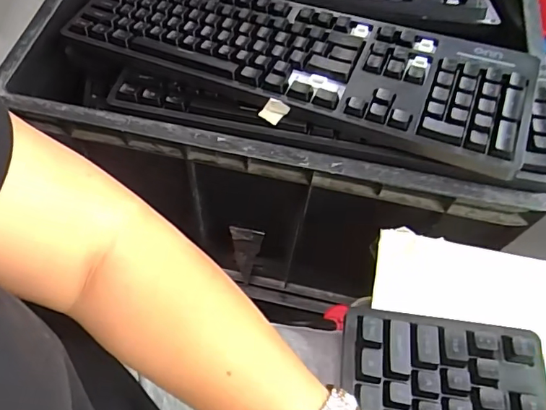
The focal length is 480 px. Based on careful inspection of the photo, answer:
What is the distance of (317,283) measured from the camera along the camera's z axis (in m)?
0.76

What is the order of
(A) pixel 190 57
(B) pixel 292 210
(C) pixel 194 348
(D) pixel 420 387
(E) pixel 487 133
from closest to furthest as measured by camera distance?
(C) pixel 194 348 < (D) pixel 420 387 < (E) pixel 487 133 < (A) pixel 190 57 < (B) pixel 292 210

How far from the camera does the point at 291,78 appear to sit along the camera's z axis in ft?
1.45

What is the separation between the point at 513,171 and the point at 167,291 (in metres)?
0.29

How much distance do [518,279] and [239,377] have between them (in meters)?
0.28

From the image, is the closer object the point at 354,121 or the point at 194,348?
the point at 194,348

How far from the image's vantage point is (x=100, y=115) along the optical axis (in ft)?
1.46

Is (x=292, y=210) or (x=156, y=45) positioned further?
(x=292, y=210)

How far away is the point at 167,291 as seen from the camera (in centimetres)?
27.7

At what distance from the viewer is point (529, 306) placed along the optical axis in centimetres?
43.3

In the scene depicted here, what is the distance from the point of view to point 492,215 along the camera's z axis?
1.498 feet

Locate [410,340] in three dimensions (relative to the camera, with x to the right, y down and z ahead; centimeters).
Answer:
(9.7, 9.6, 36.1)

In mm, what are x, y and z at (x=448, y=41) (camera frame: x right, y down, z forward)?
(162, -153, 462)

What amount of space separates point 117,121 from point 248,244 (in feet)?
0.82

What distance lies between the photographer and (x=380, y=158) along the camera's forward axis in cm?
42.8

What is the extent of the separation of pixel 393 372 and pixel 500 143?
0.642 ft

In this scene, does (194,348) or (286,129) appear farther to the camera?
(286,129)

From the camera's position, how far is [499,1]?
618 mm

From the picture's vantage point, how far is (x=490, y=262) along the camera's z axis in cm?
43.5

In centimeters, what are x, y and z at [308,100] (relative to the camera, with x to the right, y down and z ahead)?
(3.1, -9.3, 43.0)

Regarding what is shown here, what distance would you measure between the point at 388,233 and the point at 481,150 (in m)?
0.10

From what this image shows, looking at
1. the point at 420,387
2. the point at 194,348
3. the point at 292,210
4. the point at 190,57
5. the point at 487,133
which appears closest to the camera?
the point at 194,348

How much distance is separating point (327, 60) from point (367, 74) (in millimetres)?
39
